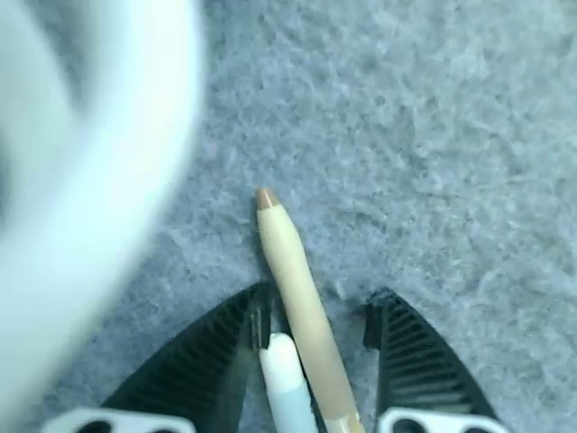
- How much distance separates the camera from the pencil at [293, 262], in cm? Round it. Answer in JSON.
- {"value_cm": 11}
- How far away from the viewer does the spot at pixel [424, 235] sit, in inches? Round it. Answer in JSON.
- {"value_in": 5}
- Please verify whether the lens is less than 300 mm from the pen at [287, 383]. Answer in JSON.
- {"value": true}
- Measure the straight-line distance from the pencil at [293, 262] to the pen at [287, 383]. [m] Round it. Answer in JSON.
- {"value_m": 0.04}
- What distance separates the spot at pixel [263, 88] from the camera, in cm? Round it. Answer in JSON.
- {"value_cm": 12}
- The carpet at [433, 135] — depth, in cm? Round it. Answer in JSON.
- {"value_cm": 12}
